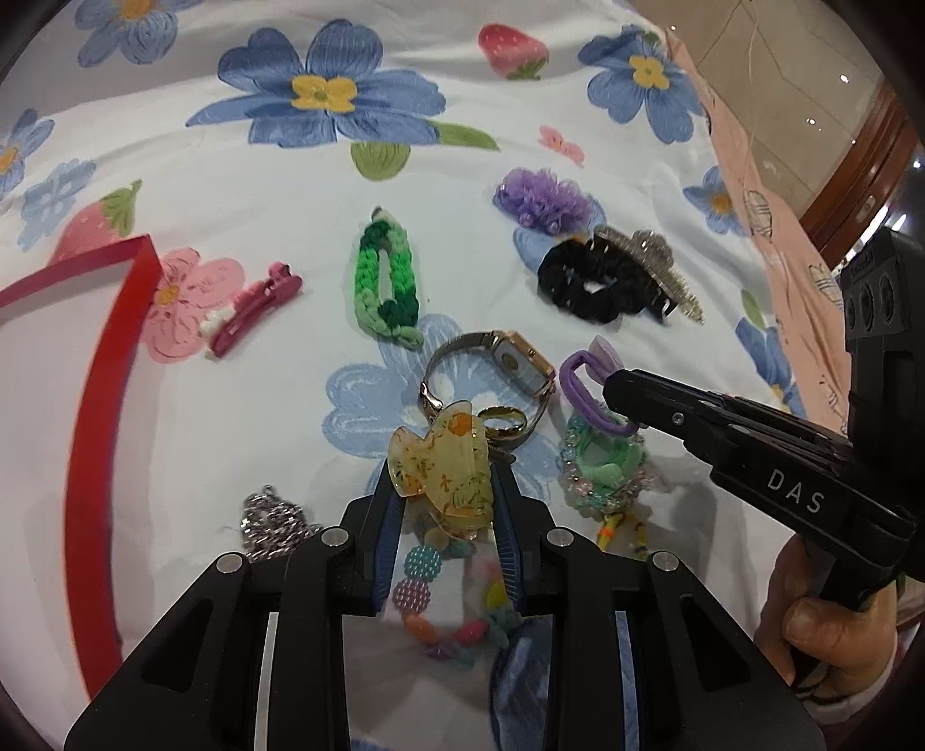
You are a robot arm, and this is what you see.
- Would denying that the green braided clip at <386, 283> is to the left of the black scrunchie be a mistake? Answer in JSON.
- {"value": "yes"}
- A person stands opposite the camera, facing it. Is 'reach right from the black scrunchie' the right advice for getting the pink clip at <255, 307>? Answer in JSON.
- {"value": "yes"}
- Would the pink clip at <255, 307> be cut away before the middle if you cropped the photo bit by bit from its right side? Answer in JSON.
- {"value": "no"}
